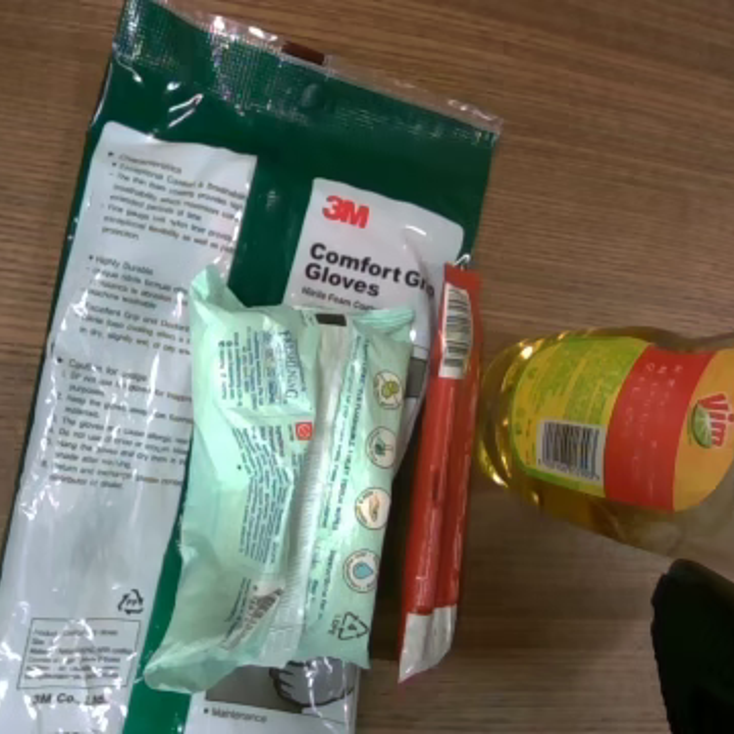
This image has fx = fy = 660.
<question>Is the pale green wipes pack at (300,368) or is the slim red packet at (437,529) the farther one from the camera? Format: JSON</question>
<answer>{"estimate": "slim red packet"}</answer>
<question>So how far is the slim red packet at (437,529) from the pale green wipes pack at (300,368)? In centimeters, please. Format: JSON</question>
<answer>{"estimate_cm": 8.2}</answer>
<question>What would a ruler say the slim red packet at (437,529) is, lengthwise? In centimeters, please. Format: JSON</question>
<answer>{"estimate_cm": 14.2}</answer>
